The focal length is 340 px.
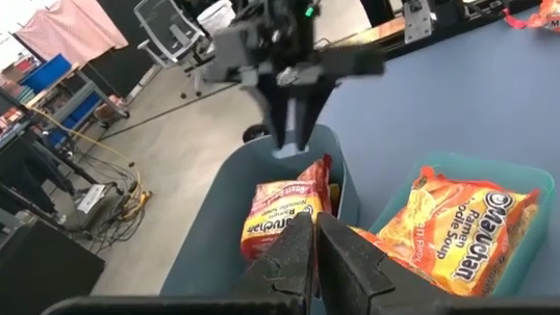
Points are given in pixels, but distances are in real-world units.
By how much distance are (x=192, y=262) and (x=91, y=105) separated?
5.240 meters

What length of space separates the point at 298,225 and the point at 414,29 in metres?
0.688

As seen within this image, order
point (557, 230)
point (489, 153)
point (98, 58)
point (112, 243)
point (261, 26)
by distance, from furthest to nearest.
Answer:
point (98, 58) > point (112, 243) > point (489, 153) > point (557, 230) > point (261, 26)

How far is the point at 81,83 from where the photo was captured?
4.887 meters

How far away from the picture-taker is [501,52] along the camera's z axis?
0.524 metres

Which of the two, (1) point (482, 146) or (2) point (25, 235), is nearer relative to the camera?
(1) point (482, 146)

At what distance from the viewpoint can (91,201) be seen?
10.351ft

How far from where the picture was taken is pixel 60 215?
3360mm

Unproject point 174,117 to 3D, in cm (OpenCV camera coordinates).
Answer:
(-123.4, -46.0, 396.3)

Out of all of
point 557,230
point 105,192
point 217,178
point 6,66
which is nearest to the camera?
point 557,230

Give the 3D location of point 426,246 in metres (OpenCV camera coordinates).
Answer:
(0.129, 0.079, 0.293)

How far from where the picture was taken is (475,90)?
49.6 centimetres

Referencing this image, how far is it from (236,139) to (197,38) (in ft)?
5.618

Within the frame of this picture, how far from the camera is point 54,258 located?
7.185 ft

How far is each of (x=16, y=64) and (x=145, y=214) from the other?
3769 millimetres

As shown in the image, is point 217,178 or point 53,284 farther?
point 53,284

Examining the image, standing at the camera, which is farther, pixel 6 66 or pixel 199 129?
pixel 6 66

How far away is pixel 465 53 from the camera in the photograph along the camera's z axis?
22.33 inches

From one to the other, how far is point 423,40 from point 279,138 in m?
0.440

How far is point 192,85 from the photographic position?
4.511 meters

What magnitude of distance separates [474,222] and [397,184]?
168 mm

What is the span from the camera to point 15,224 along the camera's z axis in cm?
237.9

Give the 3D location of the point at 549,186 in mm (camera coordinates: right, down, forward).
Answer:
(228, 25, 280)
